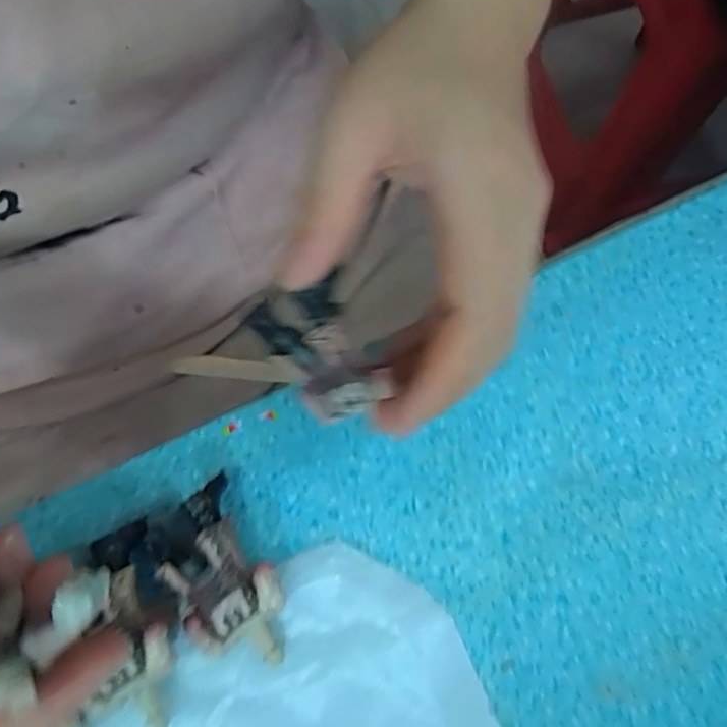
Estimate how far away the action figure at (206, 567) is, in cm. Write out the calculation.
Edge pixels: (193, 494), (276, 663)
True size ~ 6.4 cm
Apparent size = sqrt((276 - 193)**2 + (663 - 494)**2) = 188 px
Focal length ~ 600 px
Depth = focal length * true size / apparent size = 600 * 6.4 / 188 = 20.4 cm
